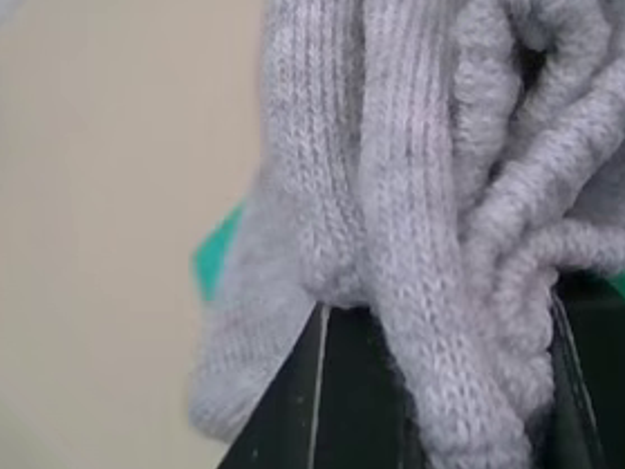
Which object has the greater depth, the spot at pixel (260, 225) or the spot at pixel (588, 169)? The spot at pixel (260, 225).
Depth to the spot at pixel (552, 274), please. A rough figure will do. 8 centimetres.
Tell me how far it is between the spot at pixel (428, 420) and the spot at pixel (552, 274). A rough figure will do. 2 centimetres.
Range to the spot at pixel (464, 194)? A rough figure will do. 7 centimetres.
